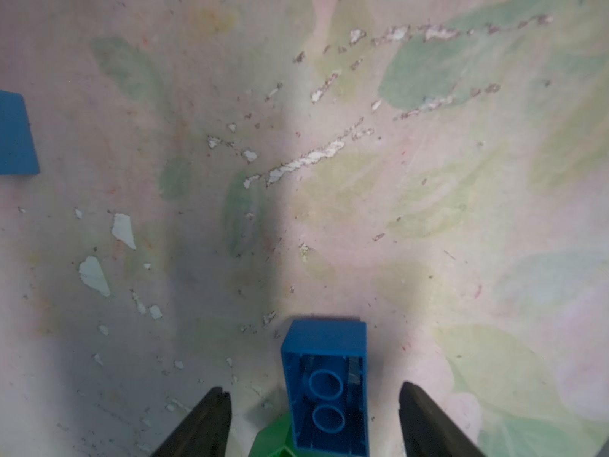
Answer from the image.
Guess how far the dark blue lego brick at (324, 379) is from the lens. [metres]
Looking through the camera, the dark blue lego brick at (324, 379) is about 0.10 metres away.
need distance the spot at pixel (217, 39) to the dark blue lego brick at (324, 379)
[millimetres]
Taking depth into account, the spot at pixel (217, 39) and the dark blue lego brick at (324, 379) are 120 millimetres apart.
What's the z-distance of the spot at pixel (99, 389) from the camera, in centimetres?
Looking through the camera, the spot at pixel (99, 389) is about 15 centimetres away.
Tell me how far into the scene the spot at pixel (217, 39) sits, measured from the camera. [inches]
The spot at pixel (217, 39) lies at roughly 4 inches from the camera.
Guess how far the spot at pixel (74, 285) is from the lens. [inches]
From the lens, the spot at pixel (74, 285) is about 5 inches away.
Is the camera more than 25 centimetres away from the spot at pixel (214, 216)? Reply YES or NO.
NO
